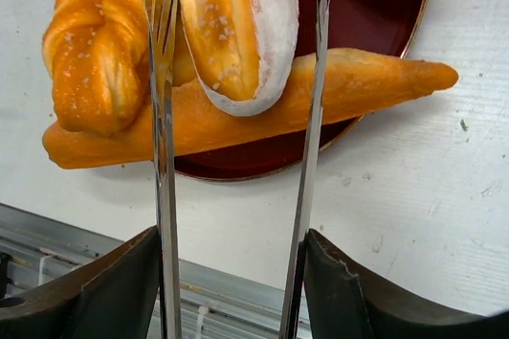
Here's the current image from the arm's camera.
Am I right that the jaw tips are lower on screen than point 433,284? No.
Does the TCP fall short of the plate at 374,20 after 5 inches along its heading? Yes.
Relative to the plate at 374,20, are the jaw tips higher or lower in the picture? Lower.
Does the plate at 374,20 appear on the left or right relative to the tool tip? Right.
